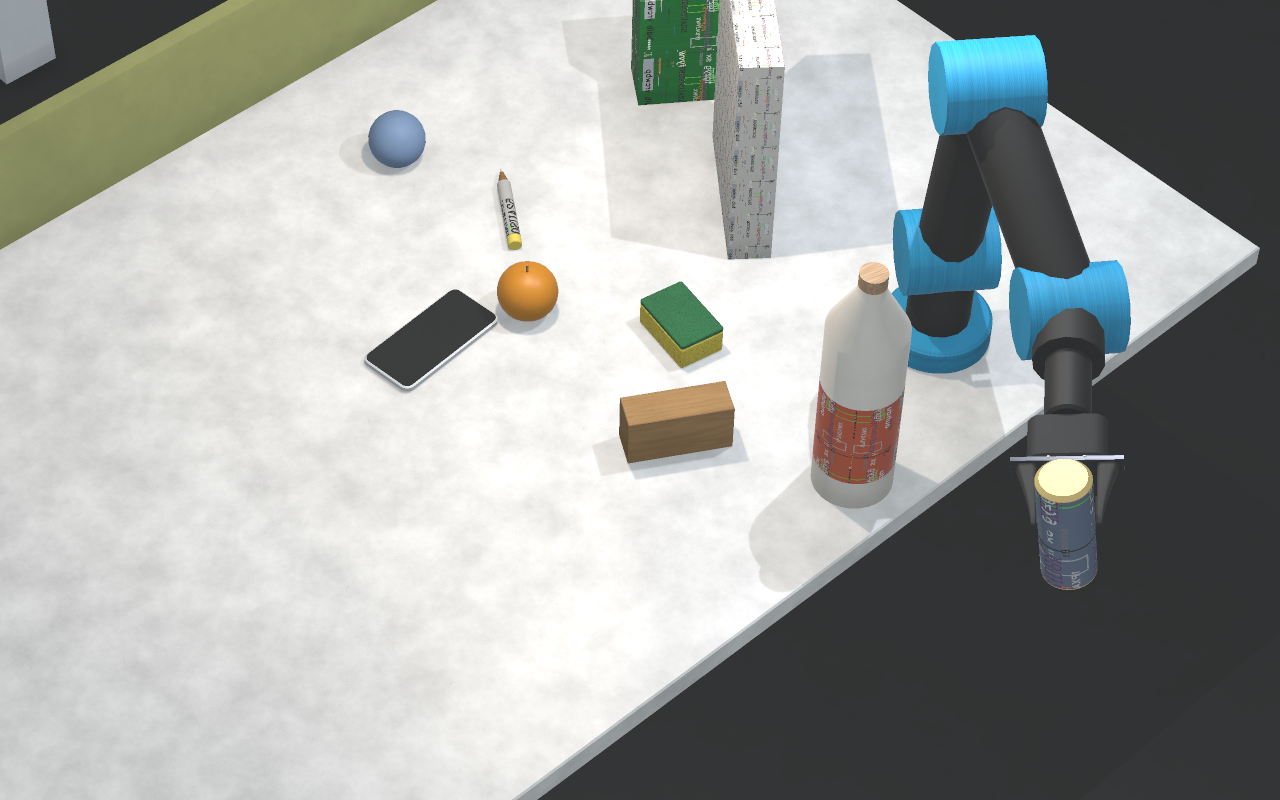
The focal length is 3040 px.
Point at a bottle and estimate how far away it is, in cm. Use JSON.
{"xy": [861, 393], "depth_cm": 307.4}
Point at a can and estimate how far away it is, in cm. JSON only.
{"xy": [1066, 523], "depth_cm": 278.0}
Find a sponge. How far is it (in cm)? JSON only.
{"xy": [681, 324], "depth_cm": 333.2}
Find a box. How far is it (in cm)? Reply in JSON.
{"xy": [748, 123], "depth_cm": 329.5}
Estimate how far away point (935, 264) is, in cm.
323.2
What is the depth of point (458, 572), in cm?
314.1
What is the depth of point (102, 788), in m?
2.954
